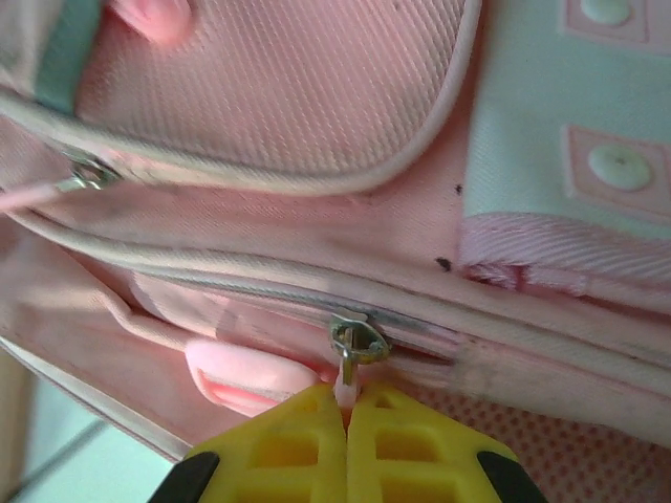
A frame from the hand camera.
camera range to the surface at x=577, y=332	7.6cm
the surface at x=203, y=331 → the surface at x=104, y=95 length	6.2cm
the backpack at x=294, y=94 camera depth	9.6cm
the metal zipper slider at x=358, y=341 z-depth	8.5cm
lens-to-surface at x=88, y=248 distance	9.9cm
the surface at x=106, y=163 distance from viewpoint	10.0cm
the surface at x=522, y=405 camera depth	8.7cm
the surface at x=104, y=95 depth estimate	9.9cm
